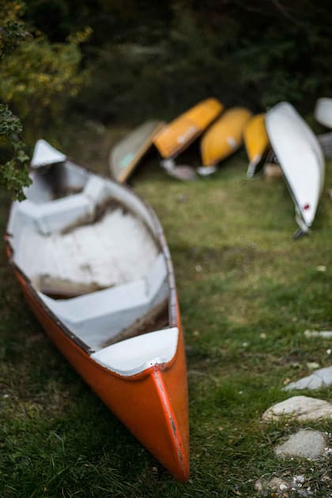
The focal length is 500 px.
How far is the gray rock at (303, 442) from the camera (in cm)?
267.2
